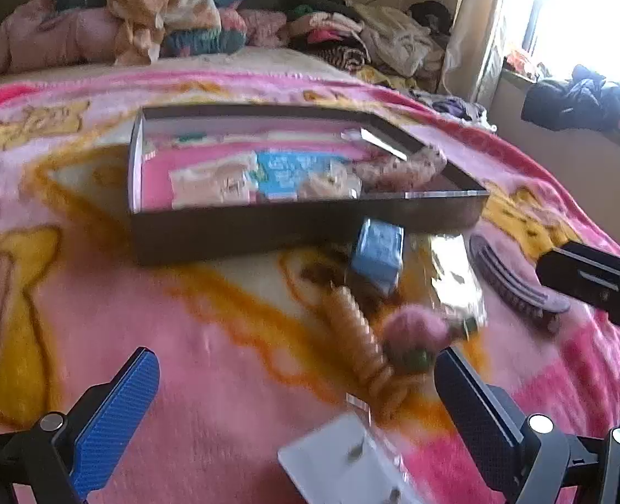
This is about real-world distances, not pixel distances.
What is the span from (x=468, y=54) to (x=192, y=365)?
205.6 cm

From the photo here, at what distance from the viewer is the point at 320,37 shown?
58.01 inches

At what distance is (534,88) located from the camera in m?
1.374

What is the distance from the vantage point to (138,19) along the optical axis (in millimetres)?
838

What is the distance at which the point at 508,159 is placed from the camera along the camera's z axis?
51.9cm

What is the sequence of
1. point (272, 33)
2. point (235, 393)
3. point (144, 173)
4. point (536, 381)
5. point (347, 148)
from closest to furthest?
point (235, 393) → point (536, 381) → point (144, 173) → point (347, 148) → point (272, 33)

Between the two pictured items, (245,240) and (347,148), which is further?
(347,148)

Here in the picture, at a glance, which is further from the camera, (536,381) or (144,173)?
(144,173)

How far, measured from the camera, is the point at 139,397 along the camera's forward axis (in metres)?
0.089

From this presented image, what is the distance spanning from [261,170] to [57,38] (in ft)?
3.982

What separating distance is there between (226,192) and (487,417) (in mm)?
214

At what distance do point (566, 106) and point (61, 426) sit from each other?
1901mm

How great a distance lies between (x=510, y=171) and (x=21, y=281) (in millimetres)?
630

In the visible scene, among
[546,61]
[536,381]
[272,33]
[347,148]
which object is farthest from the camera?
[546,61]

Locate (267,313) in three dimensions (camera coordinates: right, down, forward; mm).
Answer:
(-22, 32, 178)

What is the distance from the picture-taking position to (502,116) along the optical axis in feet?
5.258

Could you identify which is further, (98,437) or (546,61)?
(546,61)

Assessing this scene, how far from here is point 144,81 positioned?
0.531 meters

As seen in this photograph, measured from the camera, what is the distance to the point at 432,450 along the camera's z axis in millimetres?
136

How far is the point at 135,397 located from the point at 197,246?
0.117 meters

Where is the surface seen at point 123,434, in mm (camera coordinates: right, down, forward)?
(-52, 52, 75)

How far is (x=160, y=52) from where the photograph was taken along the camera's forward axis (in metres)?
0.948

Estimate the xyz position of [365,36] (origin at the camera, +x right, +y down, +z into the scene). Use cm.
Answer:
(30.7, -114.4, 153.3)
